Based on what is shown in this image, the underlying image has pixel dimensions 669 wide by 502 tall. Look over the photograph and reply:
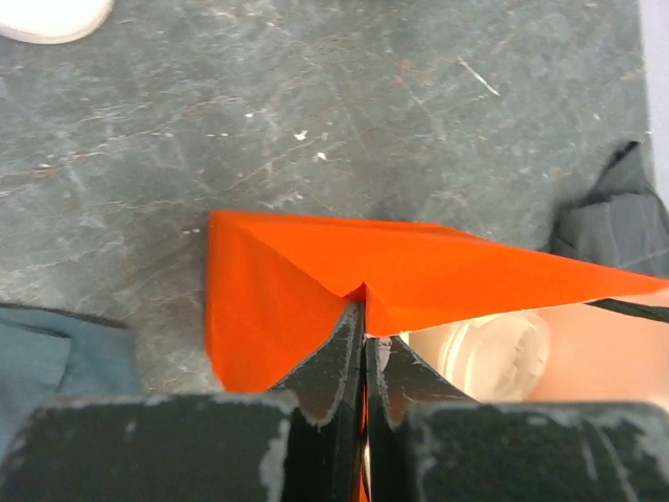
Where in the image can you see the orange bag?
[286, 283]

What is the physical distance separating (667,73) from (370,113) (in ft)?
1.84

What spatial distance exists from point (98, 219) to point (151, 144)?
0.06 m

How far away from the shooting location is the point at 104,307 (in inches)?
12.74

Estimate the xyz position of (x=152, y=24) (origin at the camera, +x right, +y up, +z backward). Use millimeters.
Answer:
(-129, 162, -332)

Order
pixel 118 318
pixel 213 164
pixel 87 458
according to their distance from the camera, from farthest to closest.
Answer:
pixel 213 164 > pixel 118 318 > pixel 87 458

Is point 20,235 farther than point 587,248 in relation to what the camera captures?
No

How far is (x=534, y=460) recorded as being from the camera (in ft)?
0.10

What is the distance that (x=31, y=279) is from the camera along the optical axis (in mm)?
304

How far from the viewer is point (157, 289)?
34.0cm

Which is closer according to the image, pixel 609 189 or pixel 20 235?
pixel 20 235

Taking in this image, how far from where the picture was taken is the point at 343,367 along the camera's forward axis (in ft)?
0.30

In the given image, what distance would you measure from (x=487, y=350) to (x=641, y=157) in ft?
1.75

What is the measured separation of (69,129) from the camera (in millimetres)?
311

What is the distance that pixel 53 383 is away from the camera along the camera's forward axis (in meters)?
0.30

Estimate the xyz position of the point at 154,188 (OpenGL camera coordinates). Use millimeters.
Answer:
(-129, 45, -337)

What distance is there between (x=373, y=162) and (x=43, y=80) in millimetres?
256

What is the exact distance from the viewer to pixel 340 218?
410 millimetres
